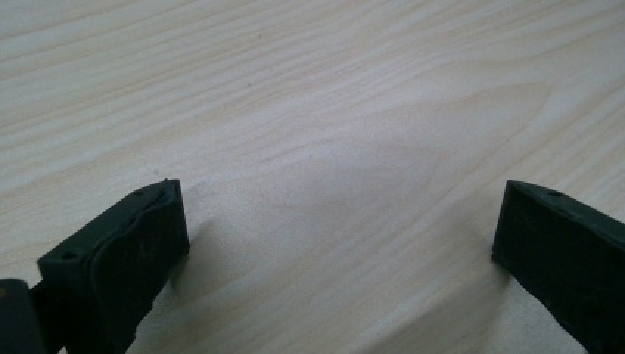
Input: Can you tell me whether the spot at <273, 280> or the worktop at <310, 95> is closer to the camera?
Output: the spot at <273, 280>
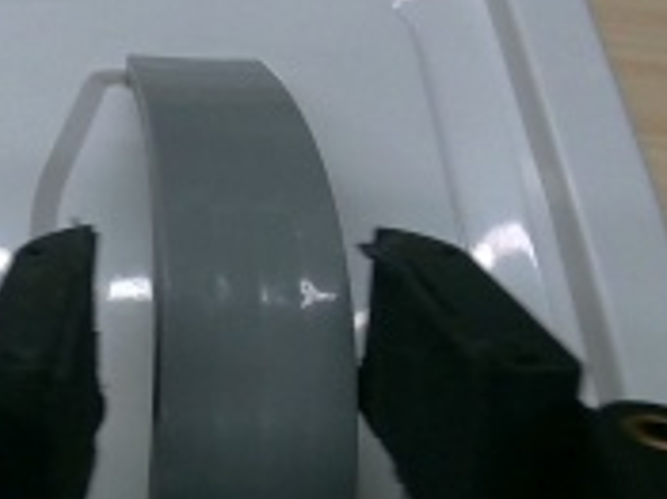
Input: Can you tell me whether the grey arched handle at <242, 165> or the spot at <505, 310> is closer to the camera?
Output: the spot at <505, 310>
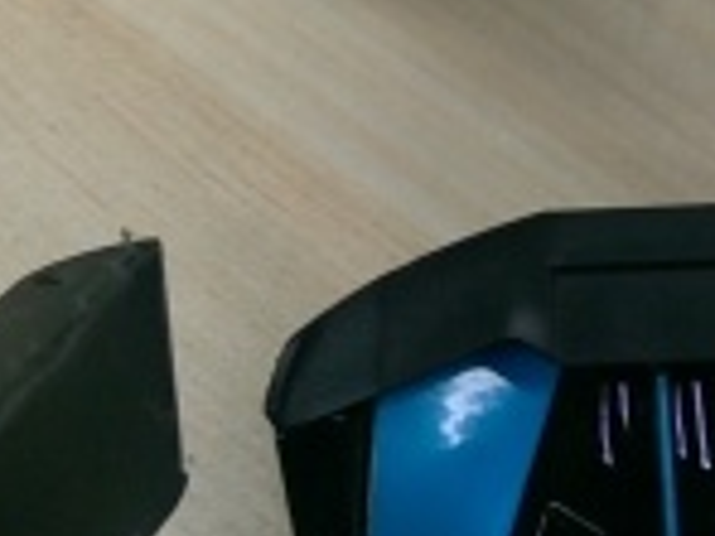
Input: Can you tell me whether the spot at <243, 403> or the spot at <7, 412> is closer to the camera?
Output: the spot at <7, 412>
